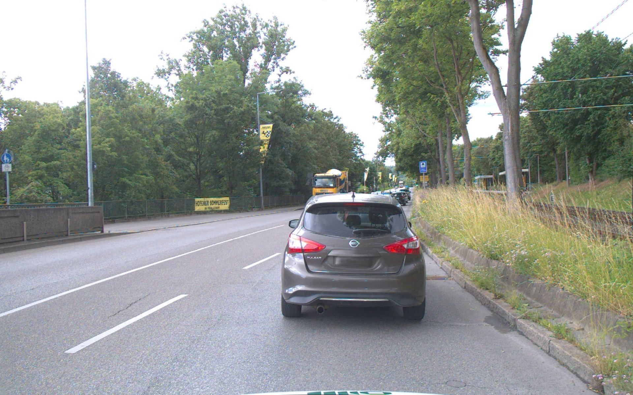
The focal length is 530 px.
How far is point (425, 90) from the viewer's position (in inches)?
1035

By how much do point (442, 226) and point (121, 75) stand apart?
3235 centimetres

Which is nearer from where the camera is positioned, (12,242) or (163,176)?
(12,242)

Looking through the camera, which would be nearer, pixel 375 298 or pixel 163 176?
pixel 375 298

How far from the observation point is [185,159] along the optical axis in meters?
43.3

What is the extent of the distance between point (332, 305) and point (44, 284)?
19.0 ft

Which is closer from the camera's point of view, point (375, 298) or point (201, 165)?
point (375, 298)

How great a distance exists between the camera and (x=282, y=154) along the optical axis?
57.1m

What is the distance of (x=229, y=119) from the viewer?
4454 cm

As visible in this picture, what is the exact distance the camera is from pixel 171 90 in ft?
219

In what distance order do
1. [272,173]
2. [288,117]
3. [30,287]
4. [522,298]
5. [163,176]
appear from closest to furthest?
[522,298], [30,287], [163,176], [272,173], [288,117]

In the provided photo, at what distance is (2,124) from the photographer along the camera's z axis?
104ft

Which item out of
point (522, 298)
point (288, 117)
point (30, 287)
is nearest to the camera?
point (522, 298)

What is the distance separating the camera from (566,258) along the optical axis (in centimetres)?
628

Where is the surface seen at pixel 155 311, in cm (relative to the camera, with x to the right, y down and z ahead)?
(-217, 146, 695)

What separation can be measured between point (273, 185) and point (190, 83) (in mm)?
12646

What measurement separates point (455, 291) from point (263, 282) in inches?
128

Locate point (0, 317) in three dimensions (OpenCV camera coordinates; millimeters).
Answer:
(-3930, 1439, 6519)

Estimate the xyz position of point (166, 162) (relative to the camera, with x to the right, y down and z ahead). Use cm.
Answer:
(-1118, -220, 3840)

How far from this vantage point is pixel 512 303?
6740mm

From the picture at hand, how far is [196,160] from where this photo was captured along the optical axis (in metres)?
52.0

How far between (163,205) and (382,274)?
39129 millimetres

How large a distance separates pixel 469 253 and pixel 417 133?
36.5 meters
